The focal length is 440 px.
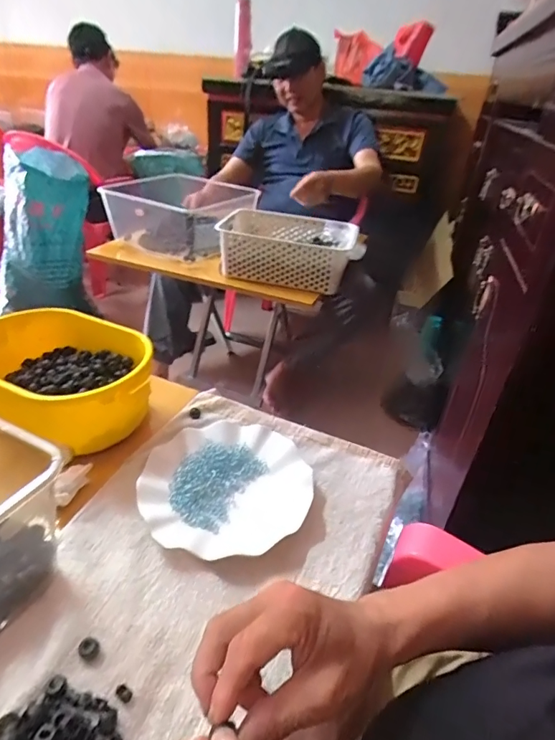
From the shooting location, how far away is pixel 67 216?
1524 millimetres

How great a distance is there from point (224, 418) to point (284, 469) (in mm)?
133

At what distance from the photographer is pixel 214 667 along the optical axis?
0.28 m

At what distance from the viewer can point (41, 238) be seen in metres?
1.50

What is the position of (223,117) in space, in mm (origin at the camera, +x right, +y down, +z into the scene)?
(-219, -1022, 1785)

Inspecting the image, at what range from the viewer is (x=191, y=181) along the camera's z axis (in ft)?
4.17

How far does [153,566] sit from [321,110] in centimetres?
163.6

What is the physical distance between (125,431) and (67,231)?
129.6 centimetres

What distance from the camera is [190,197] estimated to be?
131.1cm

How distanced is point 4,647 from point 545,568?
442 millimetres

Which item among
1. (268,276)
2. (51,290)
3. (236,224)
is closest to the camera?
(268,276)

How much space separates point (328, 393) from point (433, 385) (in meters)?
0.37

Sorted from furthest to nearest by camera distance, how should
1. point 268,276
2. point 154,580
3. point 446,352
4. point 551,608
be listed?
point 446,352
point 268,276
point 154,580
point 551,608

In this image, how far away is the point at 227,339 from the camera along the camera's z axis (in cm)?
167.1

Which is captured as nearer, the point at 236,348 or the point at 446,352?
the point at 446,352

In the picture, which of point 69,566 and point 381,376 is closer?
point 69,566

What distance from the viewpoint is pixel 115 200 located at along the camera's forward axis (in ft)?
3.44

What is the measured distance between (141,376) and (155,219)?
2.219 ft

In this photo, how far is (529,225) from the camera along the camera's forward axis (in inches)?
25.75

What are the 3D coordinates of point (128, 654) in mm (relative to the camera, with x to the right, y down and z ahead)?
(-119, 227, 353)

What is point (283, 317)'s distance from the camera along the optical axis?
4.765 feet

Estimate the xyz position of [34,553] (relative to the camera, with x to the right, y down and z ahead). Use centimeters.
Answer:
(-20.7, 15.6, 37.6)

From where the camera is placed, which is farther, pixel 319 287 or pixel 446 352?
pixel 446 352
